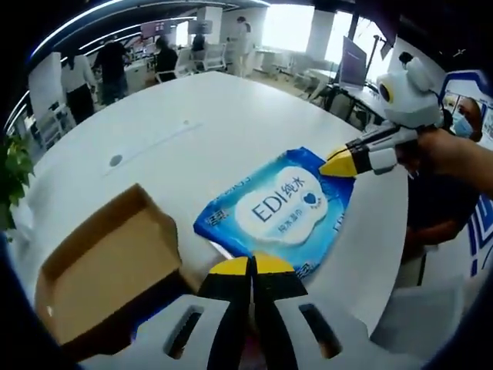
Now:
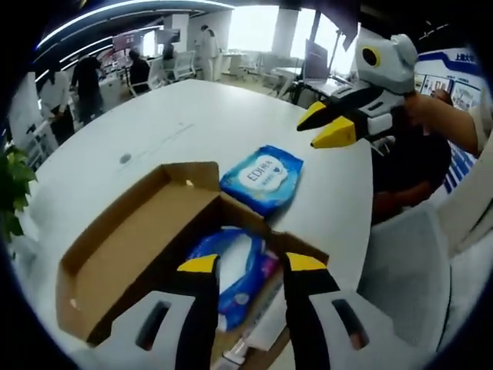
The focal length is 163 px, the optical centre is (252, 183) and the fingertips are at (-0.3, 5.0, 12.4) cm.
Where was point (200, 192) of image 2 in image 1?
[165, 249]
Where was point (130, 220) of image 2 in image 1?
[100, 246]
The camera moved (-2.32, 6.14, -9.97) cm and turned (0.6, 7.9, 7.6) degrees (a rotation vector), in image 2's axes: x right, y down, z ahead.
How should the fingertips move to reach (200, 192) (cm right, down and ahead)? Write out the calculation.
In image 1: (165, 249)
Lens distortion: too large to triangulate
Depth by eye: about 21.5 cm
Right of the camera: about -7.1 cm
Down from the camera: about 1.2 cm
Offset = (right, down, depth) - fingertips = (-7.1, 1.2, 21.5) - (-0.3, 5.0, 12.4) = (-6.8, -3.8, 9.1) cm
Between the fingers? no
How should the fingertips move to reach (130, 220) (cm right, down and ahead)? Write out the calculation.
In image 1: (100, 246)
Lens distortion: too large to triangulate
Depth by eye: about 21.1 cm
Right of the camera: about -20.3 cm
Down from the camera: about 6.2 cm
Offset = (right, down, depth) - fingertips = (-20.3, 6.2, 21.1) - (-0.3, 5.0, 12.4) = (-20.0, 1.2, 8.7) cm
Between the fingers? no
